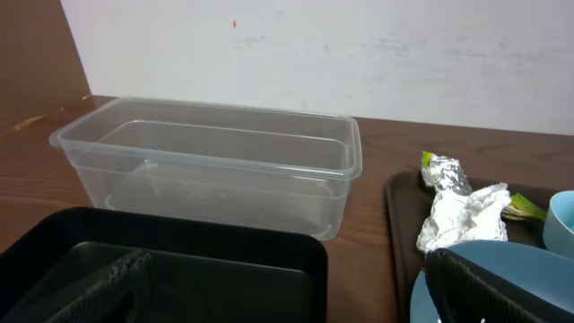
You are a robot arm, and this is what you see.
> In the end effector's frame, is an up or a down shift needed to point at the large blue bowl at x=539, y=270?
down
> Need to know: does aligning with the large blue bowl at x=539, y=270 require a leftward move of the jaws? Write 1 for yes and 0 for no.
0
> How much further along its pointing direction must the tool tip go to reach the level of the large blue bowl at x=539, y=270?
13.0 cm
